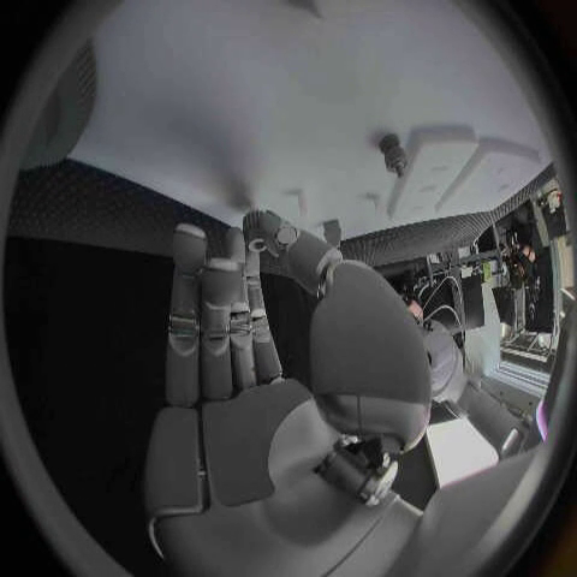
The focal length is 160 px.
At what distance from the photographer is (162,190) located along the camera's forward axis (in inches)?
3.22

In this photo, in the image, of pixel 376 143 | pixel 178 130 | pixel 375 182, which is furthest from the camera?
pixel 375 182

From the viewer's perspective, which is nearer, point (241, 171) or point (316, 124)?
point (316, 124)

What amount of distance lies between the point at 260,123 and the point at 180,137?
0.038 metres

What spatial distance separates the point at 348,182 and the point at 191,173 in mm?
109

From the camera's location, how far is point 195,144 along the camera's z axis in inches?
2.44

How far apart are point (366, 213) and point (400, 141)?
0.311 ft

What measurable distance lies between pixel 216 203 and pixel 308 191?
0.071 meters

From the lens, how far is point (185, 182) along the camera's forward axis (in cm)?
8.3

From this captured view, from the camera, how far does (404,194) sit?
0.383 ft

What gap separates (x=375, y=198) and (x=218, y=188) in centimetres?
13.7

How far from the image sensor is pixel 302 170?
0.095m

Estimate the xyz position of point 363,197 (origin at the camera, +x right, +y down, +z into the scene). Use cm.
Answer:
(7.4, -6.7, 13.0)

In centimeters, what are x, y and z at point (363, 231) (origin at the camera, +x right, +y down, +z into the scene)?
(11.4, -6.6, 21.1)

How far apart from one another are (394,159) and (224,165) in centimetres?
9.8

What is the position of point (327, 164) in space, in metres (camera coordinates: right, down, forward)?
(0.028, -0.064, 0.091)

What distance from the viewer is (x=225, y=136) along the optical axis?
0.207ft

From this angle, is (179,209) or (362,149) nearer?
(362,149)

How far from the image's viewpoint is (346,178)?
105 mm

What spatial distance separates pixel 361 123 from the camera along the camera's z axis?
61mm

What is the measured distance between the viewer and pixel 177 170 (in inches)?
2.84

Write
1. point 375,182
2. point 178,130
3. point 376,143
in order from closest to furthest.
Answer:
point 178,130, point 376,143, point 375,182
